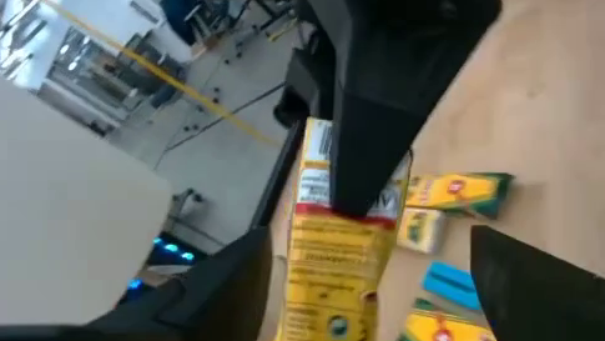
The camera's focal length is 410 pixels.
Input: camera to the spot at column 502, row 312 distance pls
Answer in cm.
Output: Roughly 8.7 cm.
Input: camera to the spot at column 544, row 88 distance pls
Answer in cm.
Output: Roughly 32.5 cm.
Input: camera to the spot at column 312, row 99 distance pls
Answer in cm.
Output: Roughly 16.5 cm.
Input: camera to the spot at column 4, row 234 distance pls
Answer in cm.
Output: Roughly 24.5 cm.
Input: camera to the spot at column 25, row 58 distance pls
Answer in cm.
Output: Roughly 414.1 cm.
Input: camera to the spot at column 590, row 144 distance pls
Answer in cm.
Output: Roughly 26.7 cm.
